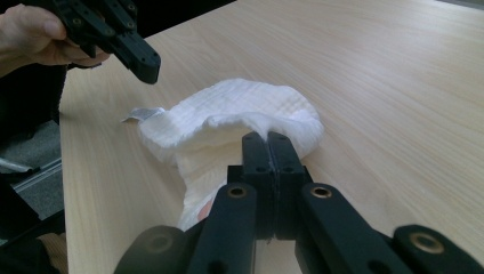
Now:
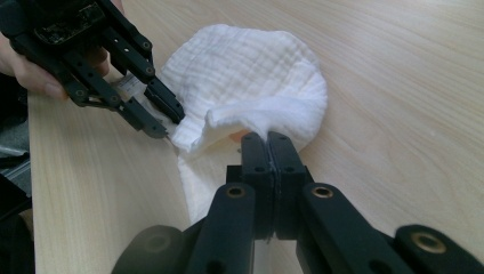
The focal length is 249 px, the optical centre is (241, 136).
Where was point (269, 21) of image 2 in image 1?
[282, 74]
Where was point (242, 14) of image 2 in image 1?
[257, 65]
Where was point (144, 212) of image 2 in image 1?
hidden
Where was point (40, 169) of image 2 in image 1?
[73, 201]
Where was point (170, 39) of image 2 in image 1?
[192, 83]
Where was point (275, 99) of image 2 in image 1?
hidden
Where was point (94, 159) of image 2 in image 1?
[123, 194]
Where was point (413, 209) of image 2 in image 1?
hidden
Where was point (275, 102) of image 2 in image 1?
hidden
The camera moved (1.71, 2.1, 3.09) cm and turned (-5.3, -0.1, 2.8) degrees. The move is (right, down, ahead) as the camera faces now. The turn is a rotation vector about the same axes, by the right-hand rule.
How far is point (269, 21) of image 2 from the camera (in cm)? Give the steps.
Match in image 1: (282, 74)
Lens distortion: small
Corrected for the turn = (282, 74) rotated by (5.3, 0.1, -2.8) degrees = (280, 47)
Disparity in y = 47 - 21 = 26 px
Pixels from centre = 47 - 136 = -89 px
Depth = (focal length × move down - pixels from centre × move ahead) / disparity = (249 × 2.1 - (-89) × 3.09) / 26 = (522.9 - (-275.01)) / 26 = 797.91 / 26 = 30.7 cm
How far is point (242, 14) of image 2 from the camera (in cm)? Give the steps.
Match in image 1: (257, 65)
Lens distortion: small
Corrected for the turn = (257, 65) rotated by (5.3, 0.1, -2.8) degrees = (254, 39)
Disparity in y = 39 - 14 = 25 px
Pixels from centre = 39 - 136 = -97 px
Depth = (focal length × move down - pixels from centre × move ahead) / disparity = (249 × 2.1 - (-97) × 3.09) / 25 = (522.9 - (-299.73)) / 25 = 822.63 / 25 = 32.9 cm
